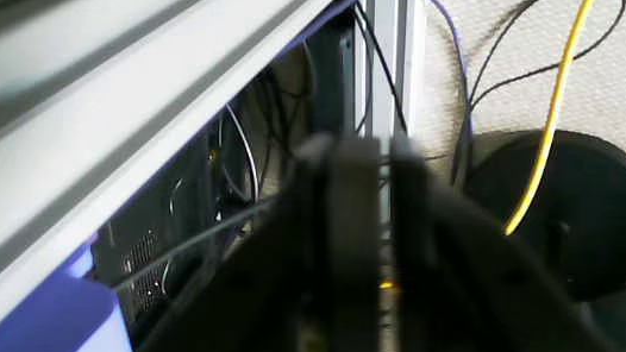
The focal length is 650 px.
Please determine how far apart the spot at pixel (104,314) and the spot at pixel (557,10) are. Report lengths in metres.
Just about 0.552 m.
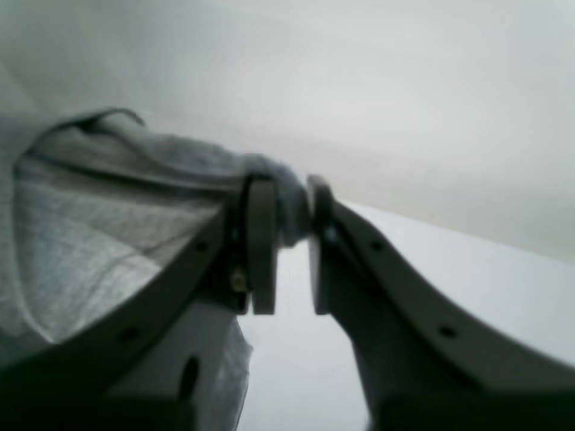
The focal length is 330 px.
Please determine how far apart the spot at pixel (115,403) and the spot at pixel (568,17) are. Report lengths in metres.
Just about 0.387 m.
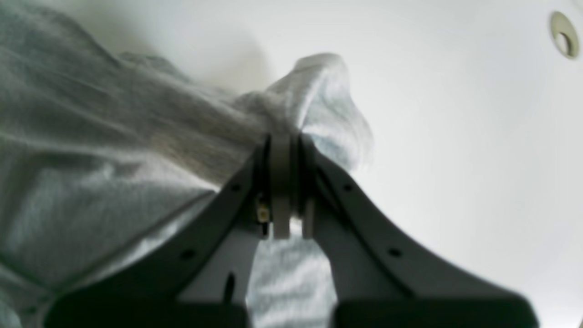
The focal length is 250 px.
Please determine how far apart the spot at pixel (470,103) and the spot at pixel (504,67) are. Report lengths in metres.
Just about 0.070 m.
